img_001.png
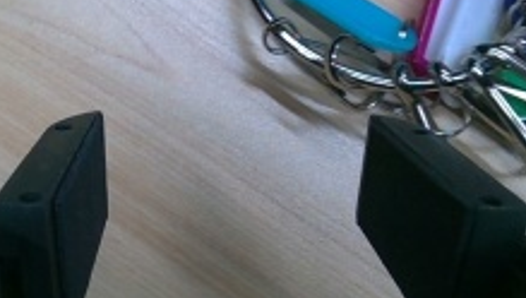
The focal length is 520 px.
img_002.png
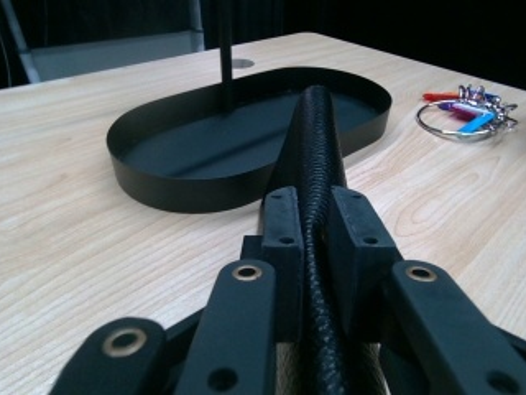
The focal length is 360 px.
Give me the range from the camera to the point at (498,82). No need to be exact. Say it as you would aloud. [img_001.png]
Fourteen centimetres.
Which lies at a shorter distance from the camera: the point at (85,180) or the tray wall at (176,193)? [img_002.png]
The tray wall at (176,193).
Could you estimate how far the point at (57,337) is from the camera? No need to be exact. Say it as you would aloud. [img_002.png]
Eighteen centimetres.
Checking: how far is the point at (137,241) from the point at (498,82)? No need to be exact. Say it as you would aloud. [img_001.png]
Ten centimetres.
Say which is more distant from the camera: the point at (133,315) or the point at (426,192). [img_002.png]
The point at (426,192).
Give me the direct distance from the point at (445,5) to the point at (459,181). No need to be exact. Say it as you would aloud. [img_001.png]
Eight centimetres.
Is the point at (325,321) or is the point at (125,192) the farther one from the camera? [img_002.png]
The point at (125,192).
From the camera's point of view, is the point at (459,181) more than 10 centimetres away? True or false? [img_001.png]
False.
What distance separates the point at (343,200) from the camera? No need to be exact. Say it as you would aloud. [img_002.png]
Ten centimetres.
